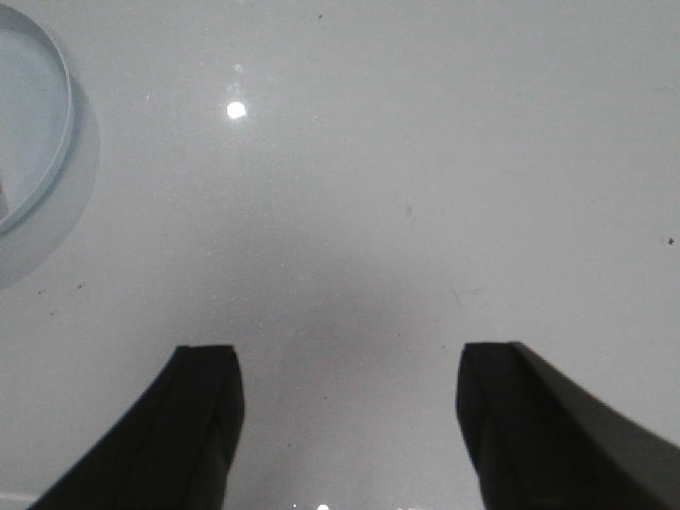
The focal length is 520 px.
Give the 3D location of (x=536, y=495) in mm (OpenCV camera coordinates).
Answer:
(28, 36, 75)

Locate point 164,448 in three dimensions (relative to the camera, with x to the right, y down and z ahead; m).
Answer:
(-0.026, 0.031, 0.078)

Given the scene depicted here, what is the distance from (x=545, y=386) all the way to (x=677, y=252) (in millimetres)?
276

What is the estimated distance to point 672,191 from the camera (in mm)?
320

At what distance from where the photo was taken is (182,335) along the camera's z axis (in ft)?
0.98

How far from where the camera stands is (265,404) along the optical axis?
0.29 metres

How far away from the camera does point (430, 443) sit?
0.28 meters

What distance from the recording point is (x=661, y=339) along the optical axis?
29.5cm

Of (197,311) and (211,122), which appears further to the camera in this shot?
(211,122)

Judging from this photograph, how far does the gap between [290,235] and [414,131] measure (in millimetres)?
104

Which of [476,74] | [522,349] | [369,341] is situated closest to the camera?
[522,349]

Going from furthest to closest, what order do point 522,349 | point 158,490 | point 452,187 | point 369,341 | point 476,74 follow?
point 476,74
point 452,187
point 369,341
point 522,349
point 158,490

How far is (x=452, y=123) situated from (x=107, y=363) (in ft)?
0.83

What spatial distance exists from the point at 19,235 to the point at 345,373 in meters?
0.21

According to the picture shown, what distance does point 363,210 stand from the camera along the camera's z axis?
1.050 feet

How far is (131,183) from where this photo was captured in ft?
1.08

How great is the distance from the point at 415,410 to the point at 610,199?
0.568 feet

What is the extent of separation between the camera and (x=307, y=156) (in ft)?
1.09

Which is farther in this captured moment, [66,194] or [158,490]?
[66,194]

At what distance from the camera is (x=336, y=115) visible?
0.34m

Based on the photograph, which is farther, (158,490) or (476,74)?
(476,74)

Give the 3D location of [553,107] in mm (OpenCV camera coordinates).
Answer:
(139, -86, 338)

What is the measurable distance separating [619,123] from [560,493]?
31.9cm
